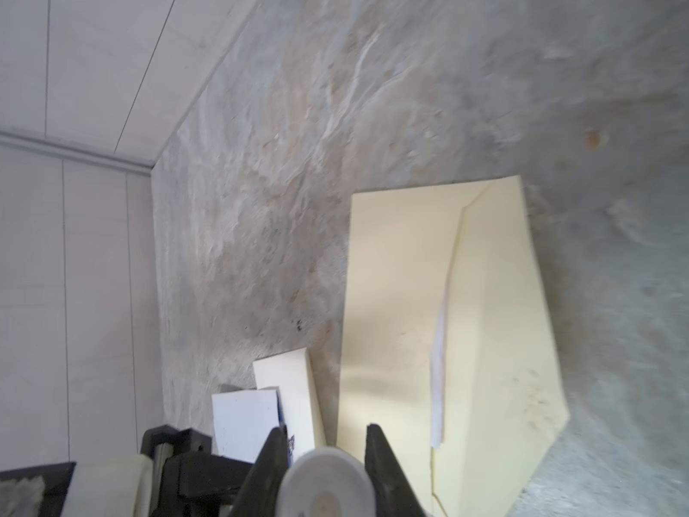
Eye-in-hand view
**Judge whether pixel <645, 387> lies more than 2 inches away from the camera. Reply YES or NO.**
YES.

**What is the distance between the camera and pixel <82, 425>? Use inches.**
About 21.9 inches.

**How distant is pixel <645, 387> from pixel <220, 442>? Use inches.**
About 17.9 inches.

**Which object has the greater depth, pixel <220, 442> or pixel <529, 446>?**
Pixel <220, 442>.

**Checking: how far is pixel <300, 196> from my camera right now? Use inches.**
About 12.5 inches.

